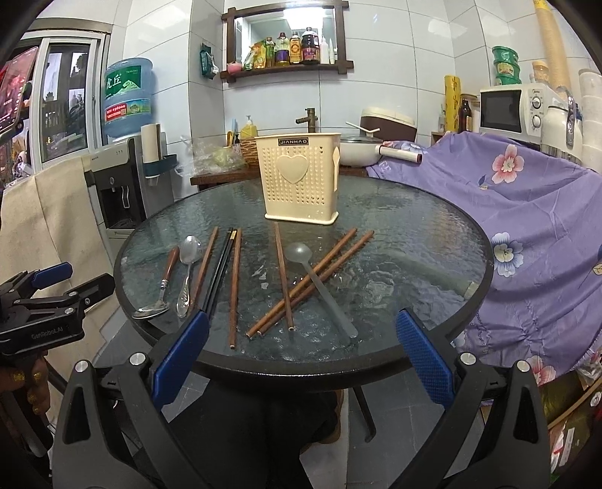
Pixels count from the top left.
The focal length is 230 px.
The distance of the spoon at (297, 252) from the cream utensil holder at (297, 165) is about 6 inches.
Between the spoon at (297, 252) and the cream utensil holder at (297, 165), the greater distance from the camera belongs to the cream utensil holder.
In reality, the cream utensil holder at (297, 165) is 5 inches wide.
